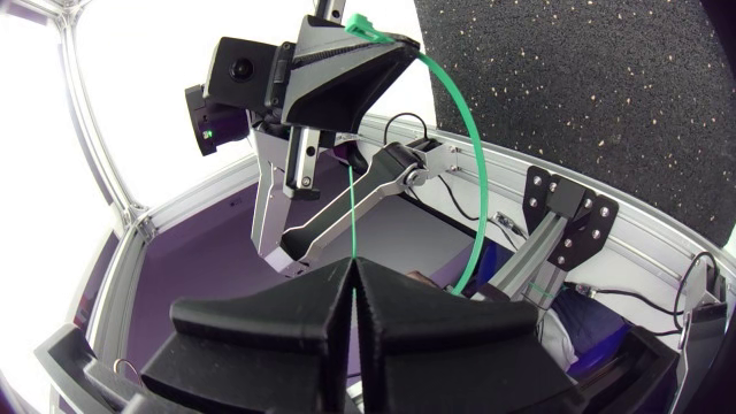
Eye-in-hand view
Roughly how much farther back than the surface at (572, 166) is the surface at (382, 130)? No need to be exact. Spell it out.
thirty-eight centimetres
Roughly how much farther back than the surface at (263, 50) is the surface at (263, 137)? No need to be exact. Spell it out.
seven centimetres
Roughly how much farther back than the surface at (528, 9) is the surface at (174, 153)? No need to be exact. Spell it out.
thirty-seven centimetres
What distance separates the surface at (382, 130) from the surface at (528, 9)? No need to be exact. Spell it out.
forty-seven centimetres
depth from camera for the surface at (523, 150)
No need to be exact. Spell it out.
thirty-five centimetres
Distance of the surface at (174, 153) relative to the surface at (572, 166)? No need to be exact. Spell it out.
eighty-eight centimetres
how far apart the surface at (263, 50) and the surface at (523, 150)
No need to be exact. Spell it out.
thirty-nine centimetres
